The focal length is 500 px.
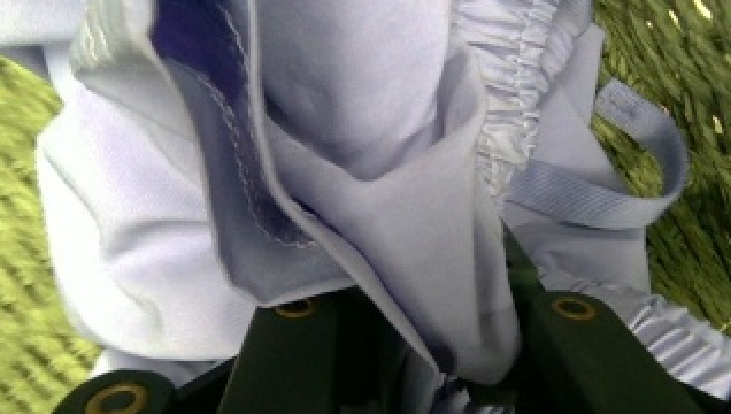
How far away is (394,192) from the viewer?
0.07m

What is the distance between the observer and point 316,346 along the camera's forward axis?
6.6cm

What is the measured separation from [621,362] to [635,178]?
0.330 ft

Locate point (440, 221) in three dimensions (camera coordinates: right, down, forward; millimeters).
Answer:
(11, 2, 73)

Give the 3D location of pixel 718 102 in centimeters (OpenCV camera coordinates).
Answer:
(7.8, -2.3, 10.9)

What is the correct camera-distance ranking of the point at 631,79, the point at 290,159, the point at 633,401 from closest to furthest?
the point at 633,401
the point at 290,159
the point at 631,79

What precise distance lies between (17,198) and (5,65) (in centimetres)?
3.8

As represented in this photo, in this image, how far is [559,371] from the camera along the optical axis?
61 millimetres

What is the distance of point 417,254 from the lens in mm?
72

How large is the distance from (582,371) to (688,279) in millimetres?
114

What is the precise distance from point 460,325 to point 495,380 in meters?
0.01

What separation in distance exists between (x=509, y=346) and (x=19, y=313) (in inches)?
6.04

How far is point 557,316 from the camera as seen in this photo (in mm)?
70

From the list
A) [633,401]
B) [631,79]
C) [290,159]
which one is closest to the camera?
[633,401]

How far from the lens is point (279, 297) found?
0.08 m

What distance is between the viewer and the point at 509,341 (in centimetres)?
7.5

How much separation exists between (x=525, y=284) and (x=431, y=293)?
0.058ft

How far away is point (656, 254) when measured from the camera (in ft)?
0.49

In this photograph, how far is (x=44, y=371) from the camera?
159mm

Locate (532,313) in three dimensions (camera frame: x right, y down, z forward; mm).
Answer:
(24, 16, 71)

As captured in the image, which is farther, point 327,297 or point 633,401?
point 327,297

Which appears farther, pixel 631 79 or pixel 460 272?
pixel 631 79
